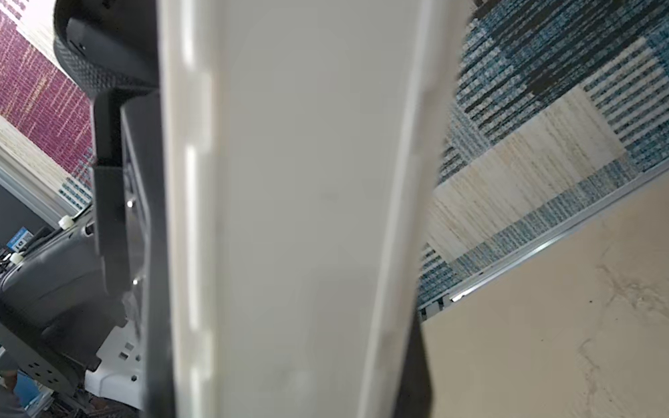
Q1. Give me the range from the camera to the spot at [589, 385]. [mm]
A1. Maybe 436 mm.

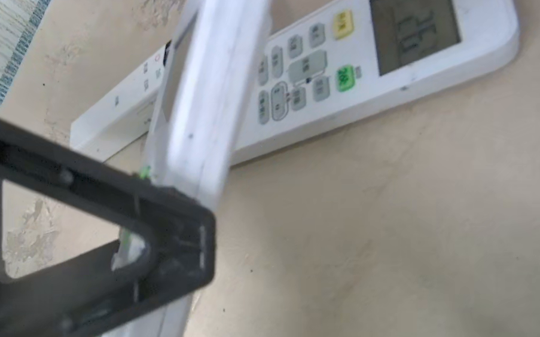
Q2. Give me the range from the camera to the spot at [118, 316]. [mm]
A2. Maybe 71 mm.

